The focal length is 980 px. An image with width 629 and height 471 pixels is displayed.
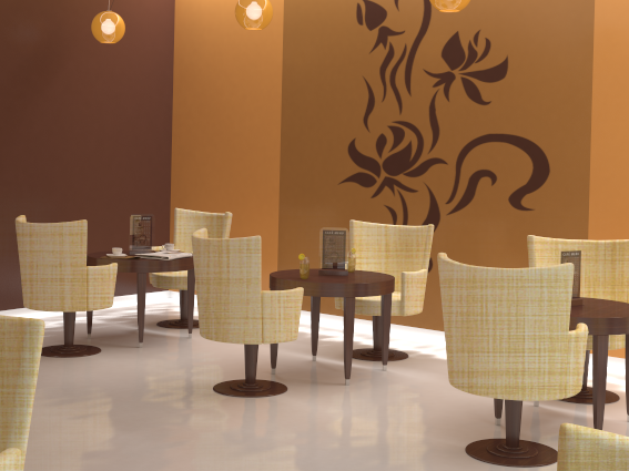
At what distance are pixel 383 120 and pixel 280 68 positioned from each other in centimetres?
132

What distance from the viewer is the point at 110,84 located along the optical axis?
9.53 meters

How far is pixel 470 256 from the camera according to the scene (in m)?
7.95

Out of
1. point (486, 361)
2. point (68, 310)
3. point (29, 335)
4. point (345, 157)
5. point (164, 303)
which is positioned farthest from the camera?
point (164, 303)

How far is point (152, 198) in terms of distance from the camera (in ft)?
33.0

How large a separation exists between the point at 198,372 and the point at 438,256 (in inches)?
97.1

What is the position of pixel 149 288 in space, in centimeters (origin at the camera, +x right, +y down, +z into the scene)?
(-168, 54, 1011)

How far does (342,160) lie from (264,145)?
37.8 inches

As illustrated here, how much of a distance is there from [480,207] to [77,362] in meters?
3.32

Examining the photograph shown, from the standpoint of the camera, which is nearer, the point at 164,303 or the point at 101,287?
the point at 101,287

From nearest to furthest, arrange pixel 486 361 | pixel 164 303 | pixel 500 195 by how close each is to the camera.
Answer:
pixel 486 361, pixel 500 195, pixel 164 303

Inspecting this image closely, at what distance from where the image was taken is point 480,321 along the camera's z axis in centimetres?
476

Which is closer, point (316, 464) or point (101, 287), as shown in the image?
point (316, 464)

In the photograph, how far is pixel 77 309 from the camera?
23.5 ft

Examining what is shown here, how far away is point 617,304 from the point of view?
5774 millimetres

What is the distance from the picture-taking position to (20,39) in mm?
8671

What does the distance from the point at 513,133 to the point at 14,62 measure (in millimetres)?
4372

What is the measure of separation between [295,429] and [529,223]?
118 inches

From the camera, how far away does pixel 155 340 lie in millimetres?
8019

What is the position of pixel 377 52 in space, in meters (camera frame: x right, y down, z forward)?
(0.55, -1.59, 8.46)

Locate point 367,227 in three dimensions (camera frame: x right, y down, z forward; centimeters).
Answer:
(43, -6, 788)

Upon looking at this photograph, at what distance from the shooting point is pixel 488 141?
307 inches

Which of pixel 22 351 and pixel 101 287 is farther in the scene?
pixel 101 287
